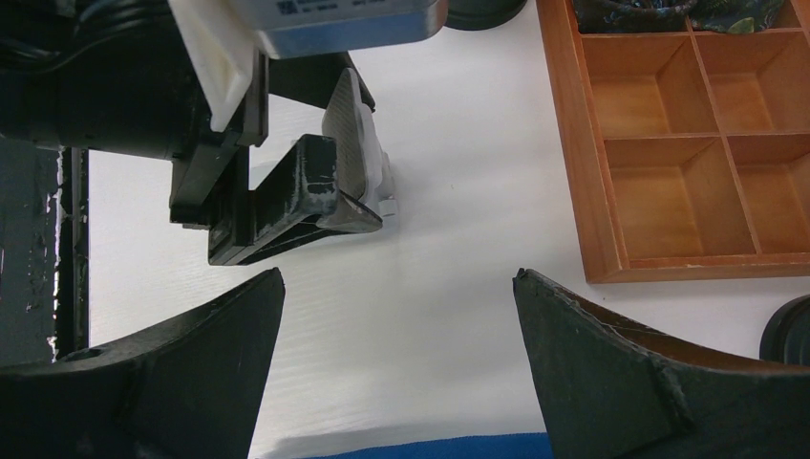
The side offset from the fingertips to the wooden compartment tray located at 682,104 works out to 8.4 in to the right.
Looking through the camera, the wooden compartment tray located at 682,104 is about 12.3 in away.
